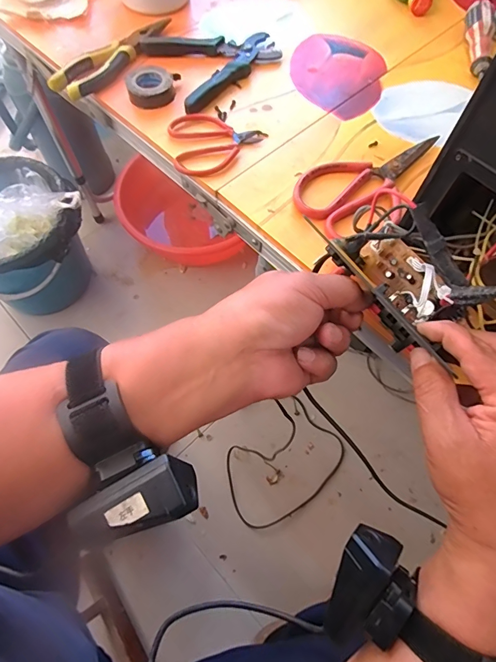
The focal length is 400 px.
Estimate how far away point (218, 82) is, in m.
0.49
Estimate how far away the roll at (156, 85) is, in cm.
47.6
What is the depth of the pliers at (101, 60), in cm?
49.9
